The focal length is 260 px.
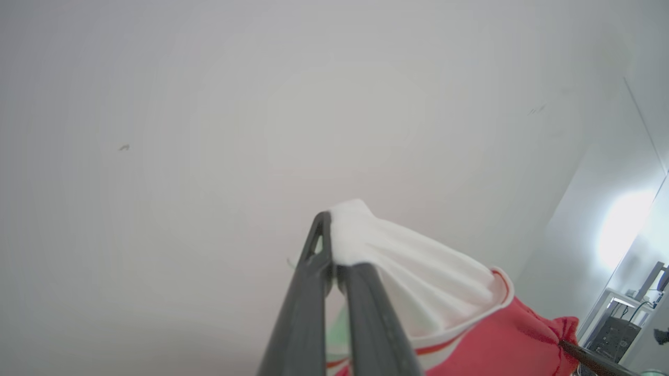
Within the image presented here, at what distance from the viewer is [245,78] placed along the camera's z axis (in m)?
0.324

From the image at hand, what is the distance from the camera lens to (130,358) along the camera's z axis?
31.6 centimetres

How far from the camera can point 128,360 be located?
1.034 feet

